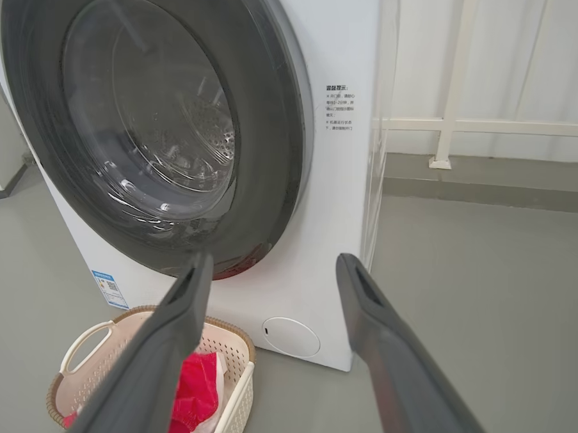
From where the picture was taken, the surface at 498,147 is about 125.7 cm away.
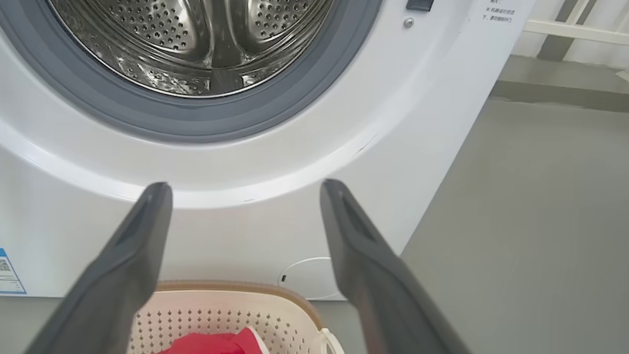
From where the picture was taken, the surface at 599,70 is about 163.5 cm away.
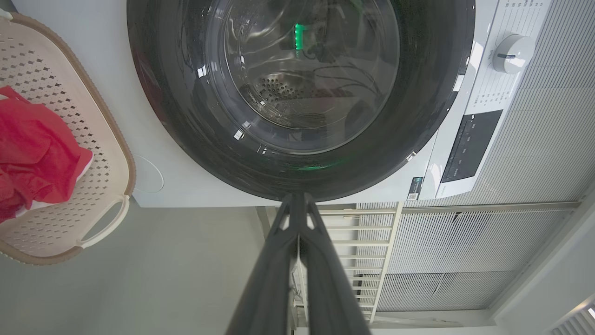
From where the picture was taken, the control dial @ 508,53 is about 33.5 cm away.
